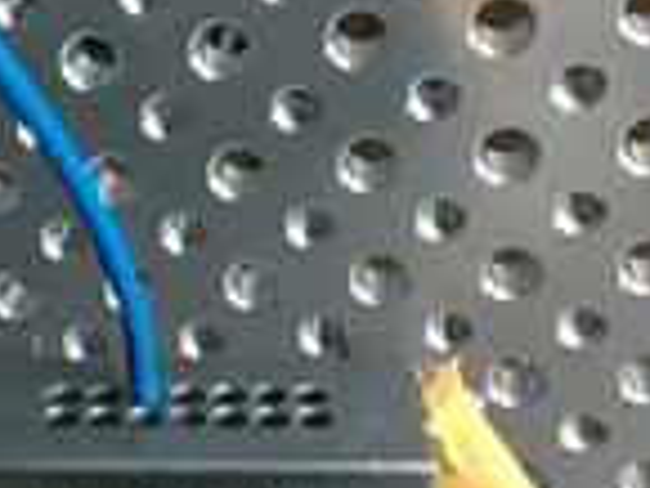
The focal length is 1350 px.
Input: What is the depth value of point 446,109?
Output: 8.0 inches
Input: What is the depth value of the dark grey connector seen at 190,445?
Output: 4.4 inches
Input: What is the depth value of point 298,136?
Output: 8.0 inches
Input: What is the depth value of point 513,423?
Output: 8.9 inches
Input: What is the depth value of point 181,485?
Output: 4.3 inches
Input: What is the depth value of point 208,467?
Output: 4.3 inches
